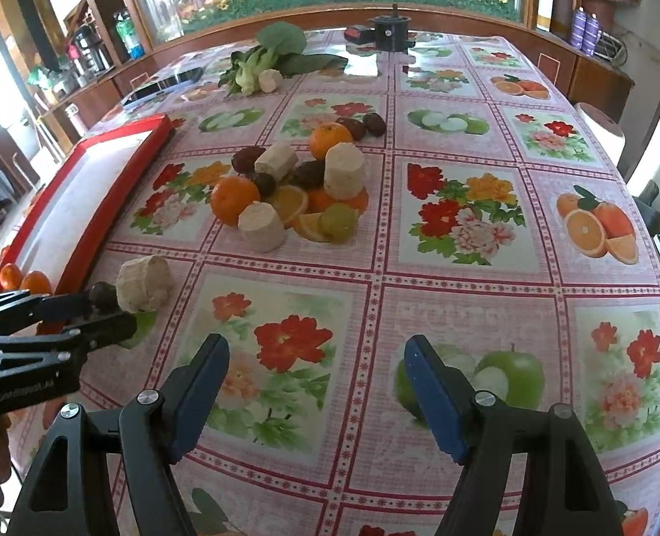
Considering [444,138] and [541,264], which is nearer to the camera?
[541,264]

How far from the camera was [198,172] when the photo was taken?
9.74 inches

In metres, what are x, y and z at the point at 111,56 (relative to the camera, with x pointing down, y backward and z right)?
(-1.188, -0.961, -1.208)

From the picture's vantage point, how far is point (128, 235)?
0.21 metres

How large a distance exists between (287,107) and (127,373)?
30.0 centimetres

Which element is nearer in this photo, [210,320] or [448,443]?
[448,443]

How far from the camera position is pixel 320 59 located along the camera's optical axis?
0.35 m

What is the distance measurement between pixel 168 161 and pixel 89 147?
215 mm

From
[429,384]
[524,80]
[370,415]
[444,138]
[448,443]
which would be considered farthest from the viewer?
[524,80]

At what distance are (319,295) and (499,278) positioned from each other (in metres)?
0.11

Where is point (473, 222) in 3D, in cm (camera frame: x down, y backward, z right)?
(-3.1, -18.5, 9.9)

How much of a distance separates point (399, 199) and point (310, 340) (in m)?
0.12

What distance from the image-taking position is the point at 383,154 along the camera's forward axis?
231mm

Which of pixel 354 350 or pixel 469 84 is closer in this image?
pixel 354 350

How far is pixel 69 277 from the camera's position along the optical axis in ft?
0.55

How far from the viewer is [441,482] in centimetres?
10.6

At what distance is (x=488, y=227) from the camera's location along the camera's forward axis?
0.592 ft

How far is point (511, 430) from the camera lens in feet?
0.19

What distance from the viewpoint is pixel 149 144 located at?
0.25 m

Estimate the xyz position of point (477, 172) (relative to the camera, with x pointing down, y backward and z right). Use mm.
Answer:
(-77, -210, 121)

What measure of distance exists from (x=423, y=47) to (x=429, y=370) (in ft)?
1.72

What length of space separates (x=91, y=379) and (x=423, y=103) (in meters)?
0.40

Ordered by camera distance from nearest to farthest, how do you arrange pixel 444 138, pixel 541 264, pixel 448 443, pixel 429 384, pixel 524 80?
pixel 448 443
pixel 429 384
pixel 541 264
pixel 444 138
pixel 524 80
